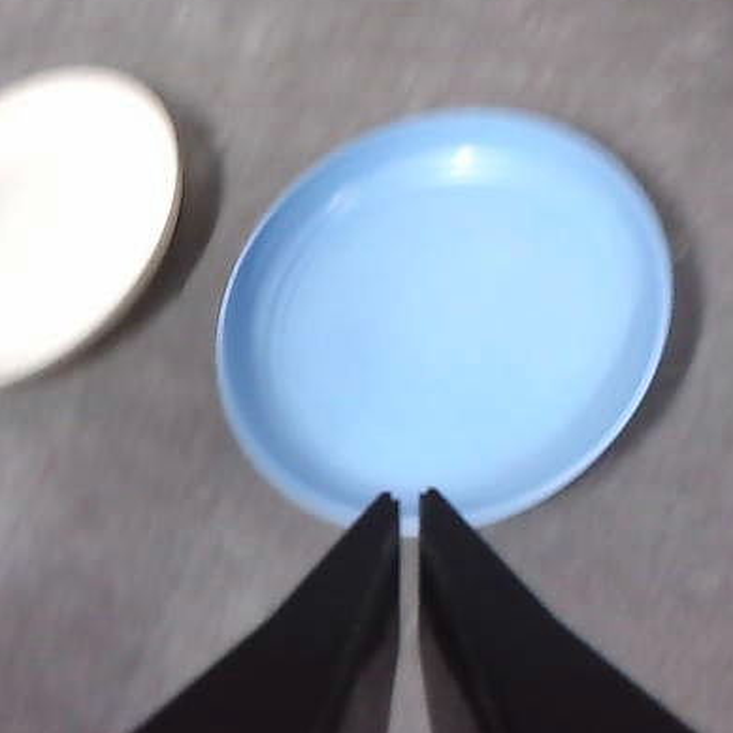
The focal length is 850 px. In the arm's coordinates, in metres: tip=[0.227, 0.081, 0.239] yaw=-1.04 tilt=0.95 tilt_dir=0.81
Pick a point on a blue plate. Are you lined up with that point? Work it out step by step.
Blue plate: pixel (445, 311)
Where the gripper would land if lowered straight down: (621, 696)
Error right in the picture ≈ -0.057 m
Error up in the picture ≈ 0.158 m
Picture right, in the arm's axes = (cos(yaw), sin(yaw)) = (cos(-1.04), sin(-1.04)) = (0.506, -0.862)
Picture up, in the arm's axes = (-sin(yaw), cos(yaw)) = (0.862, 0.506)
Move = error right × picture right + error up × picture up = -0.057 × (0.506, -0.862) + 0.158 × (0.862, 0.506) = (0.107, 0.129) m
New position = tip + move = (0.227, 0.081) + (0.107, 0.129) = (0.334, 0.210) m
Distance to move = √(0.107² + 0.129²) = 0.168 m
Lined up (within 0.02 m)? 0.168 ≥ 0.02, so no
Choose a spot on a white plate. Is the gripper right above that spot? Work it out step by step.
White plate: pixel (23, 223)
Where the gripper would land if lowered straight down: (621, 696)
Error right in the picture ≈ -0.303 m
Error up in the picture ≈ 0.253 m
Picture right, in the arm's axes = (cos(yaw), sin(yaw)) = (cos(-1.04), sin(-1.04)) = (0.506, -0.862)
Picture up, in the arm's axes = (-sin(yaw), cos(yaw)) = (0.862, 0.506)
Move = error right × picture right + error up × picture up = -0.303 × (0.506, -0.862) + 0.253 × (0.862, 0.506) = (0.065, 0.389) m
New position = tip + move = (0.227, 0.081) + (0.065, 0.389) = (0.292, 0.470) m
Distance to move = √(0.065² + 0.389²) = 0.394 m
Lined up (within 0.02 m)? 0.394 ≥ 0.02, so no
